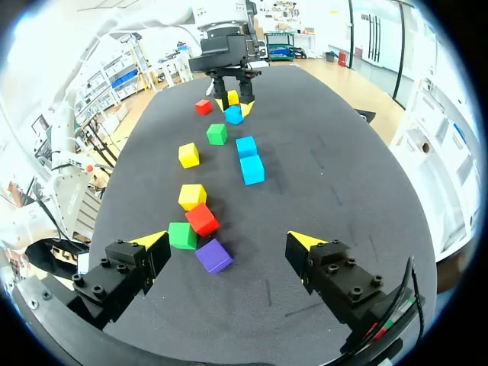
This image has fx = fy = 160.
Is the 5cm opening of the gripper wide enough for the yellow cube at (188,156)?
A. Yes
B. No

A.

Could you work out how the purple cube at (212,255) must move to reach the red cube at (200,217), in terms of the camera's left/right, up/down and forward/back?
A. left: 2cm, down: 4cm and forward: 3cm
B. left: 2cm, up: 4cm and forward: 3cm

B.

When the yellow cube at (188,156) is moved to the purple cube at (212,255), is the motion up or down in the image?
A. up
B. down

B.

Would a robot that picked up the purple cube at (212,255) and carried it to the green cube at (217,131) need to move it farther from the camera or closer to the camera?
A. closer
B. farther

B.

Judging by the image, which way, down or up, should the purple cube at (212,255) go to reach the green cube at (217,131)?
A. down
B. up

B.

